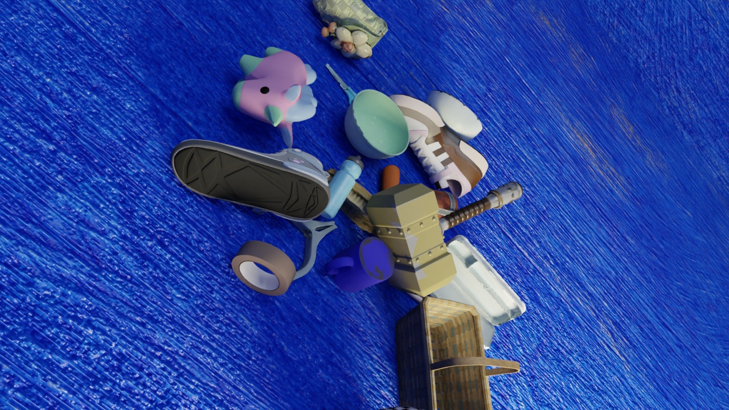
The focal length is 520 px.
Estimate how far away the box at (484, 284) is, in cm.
105.3
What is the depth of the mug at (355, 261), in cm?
91.8
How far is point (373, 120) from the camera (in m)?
1.050
